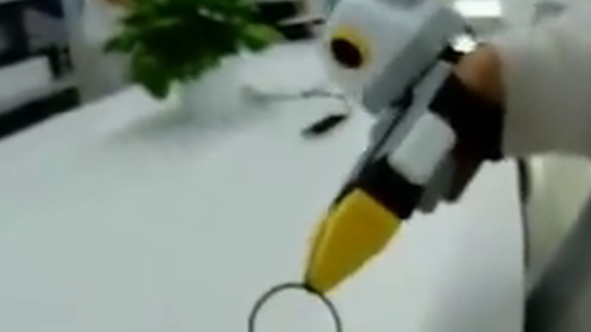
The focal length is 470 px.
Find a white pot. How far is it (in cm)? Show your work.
Position in the image: (215, 94)
Opposite edges: (186, 111), (239, 80)
Size in the image = sqrt((239 - 186)^2 + (111 - 80)^2) = 61 px
Real size ≈ 12.9 cm
Depth = focal length * real size / size in the image = 470 * 12.9 / 61 = 99.4 cm
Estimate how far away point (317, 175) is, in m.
0.628
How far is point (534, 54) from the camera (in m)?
0.254
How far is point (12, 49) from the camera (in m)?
2.543
